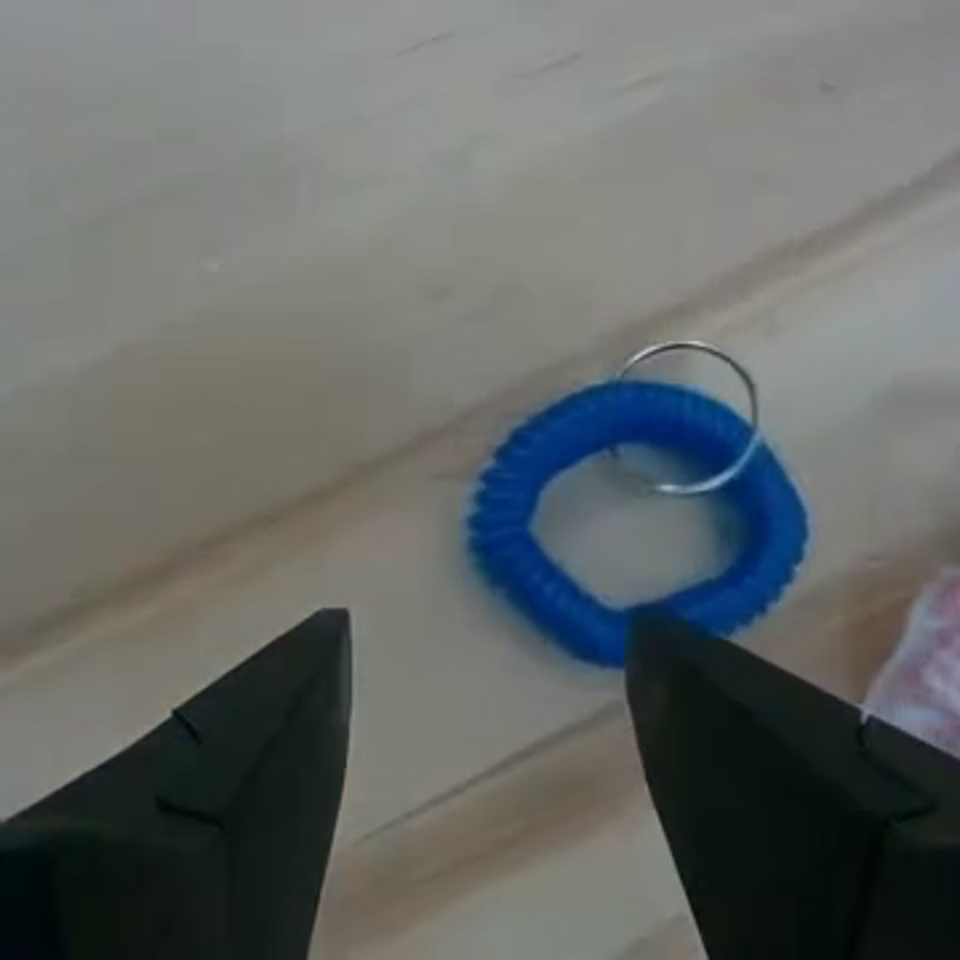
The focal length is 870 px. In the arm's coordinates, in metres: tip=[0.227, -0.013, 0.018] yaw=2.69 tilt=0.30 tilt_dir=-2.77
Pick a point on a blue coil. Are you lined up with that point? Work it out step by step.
Blue coil: pixel (628, 412)
Where the gripper would land: (443, 583)
Gap right in the picture ≈ 0.028 m
Gap up in the picture ≈ 0.027 m
Picture right, in the arm's axes = (cos(yaw), sin(yaw)) = (cos(2.69), sin(2.69)) = (-0.900, 0.436)
Picture up, in the arm's axes = (-sin(yaw), cos(yaw)) = (-0.436, -0.900)
Move = gap right · picture right + gap up · picture up = 0.028 · (-0.900, 0.436) + 0.027 · (-0.436, -0.900) = (-0.037, -0.012) m
Target = tip + move = (0.227, -0.013) + (-0.037, -0.012) = (0.190, -0.025) m
Distance to move = √((-0.037)² + (-0.012)²) = 0.039 m
Lined up (within 0.02 m)? 0.039 ≥ 0.02, so no
